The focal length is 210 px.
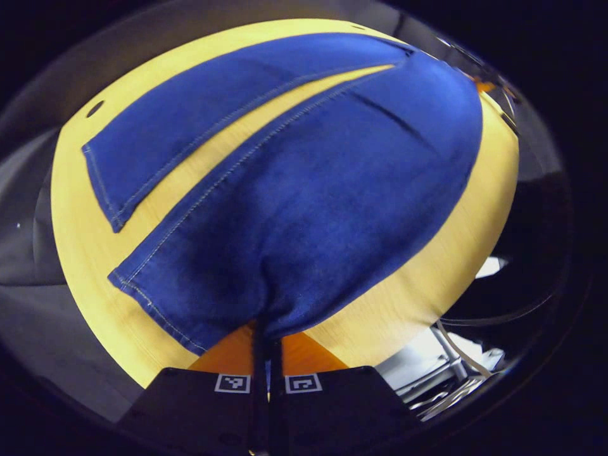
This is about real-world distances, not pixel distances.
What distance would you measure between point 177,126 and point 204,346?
0.23 metres

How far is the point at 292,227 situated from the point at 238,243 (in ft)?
0.13

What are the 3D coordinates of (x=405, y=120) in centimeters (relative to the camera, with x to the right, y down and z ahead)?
(11.4, -12.7, 16.7)

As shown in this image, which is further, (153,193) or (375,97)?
(375,97)

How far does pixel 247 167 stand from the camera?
144mm

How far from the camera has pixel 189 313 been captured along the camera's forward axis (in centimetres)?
11.9

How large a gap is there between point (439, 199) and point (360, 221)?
0.285 ft

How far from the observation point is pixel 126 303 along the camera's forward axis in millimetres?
119

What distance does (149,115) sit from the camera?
0.15m

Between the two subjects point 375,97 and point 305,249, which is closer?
point 305,249

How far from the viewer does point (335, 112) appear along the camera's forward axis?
6.36 inches

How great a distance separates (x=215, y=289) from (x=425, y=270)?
6.63 inches

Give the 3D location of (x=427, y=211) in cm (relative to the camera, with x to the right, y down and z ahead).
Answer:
(10.6, -1.6, 14.9)

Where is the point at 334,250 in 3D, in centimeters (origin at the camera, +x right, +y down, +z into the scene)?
(2.1, 1.7, 13.8)

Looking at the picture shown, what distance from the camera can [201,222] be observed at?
13.5 centimetres

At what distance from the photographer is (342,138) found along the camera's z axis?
0.16 meters

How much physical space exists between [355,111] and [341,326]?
0.22m

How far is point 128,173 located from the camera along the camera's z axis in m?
0.14

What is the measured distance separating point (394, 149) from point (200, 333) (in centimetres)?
23.6

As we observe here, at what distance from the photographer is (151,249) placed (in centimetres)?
12.8
